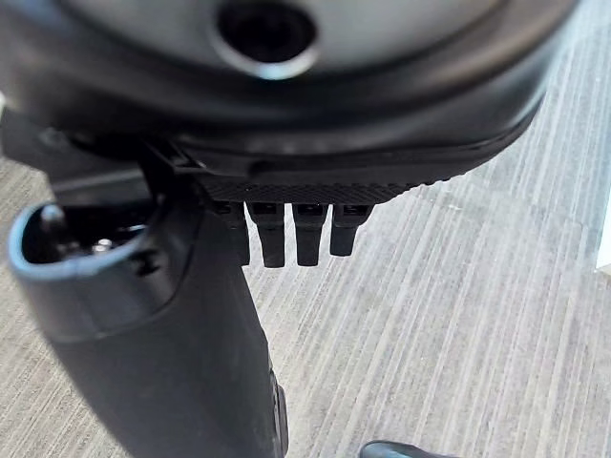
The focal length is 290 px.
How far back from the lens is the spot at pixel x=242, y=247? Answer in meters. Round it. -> 0.13
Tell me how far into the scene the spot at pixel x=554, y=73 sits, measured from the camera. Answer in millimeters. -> 661
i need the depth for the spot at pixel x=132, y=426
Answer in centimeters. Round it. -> 6
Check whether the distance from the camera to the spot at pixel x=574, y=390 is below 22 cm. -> no
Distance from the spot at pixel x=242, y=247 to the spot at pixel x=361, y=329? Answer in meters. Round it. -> 0.48
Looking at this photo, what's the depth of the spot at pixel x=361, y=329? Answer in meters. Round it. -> 0.55
